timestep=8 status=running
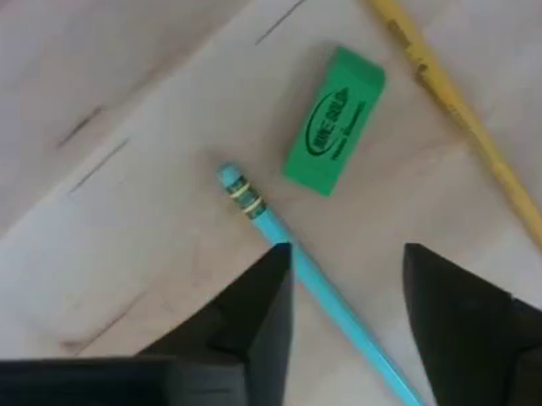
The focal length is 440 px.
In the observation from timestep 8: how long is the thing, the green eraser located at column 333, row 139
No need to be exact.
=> approx. 2 inches
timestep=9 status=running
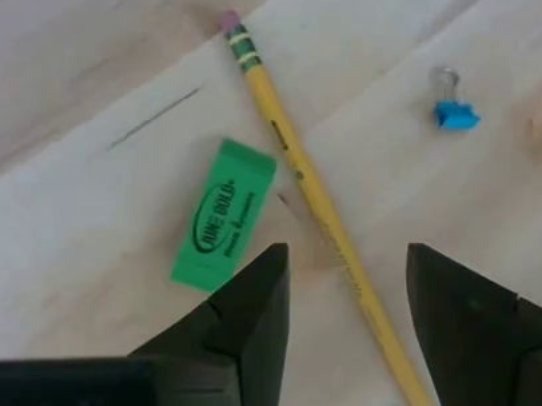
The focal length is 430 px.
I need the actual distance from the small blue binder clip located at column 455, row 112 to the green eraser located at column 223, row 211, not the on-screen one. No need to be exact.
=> approx. 4 inches
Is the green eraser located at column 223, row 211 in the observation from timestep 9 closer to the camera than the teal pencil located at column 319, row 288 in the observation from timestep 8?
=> yes
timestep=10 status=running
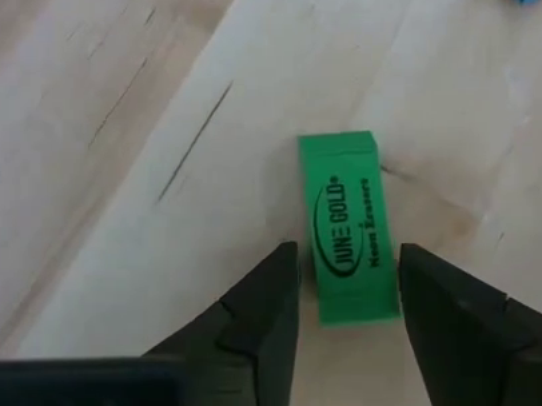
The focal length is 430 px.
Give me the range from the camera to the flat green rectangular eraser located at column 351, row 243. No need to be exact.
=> approx. 4 inches
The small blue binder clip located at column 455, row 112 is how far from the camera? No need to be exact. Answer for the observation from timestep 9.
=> approx. 6 inches
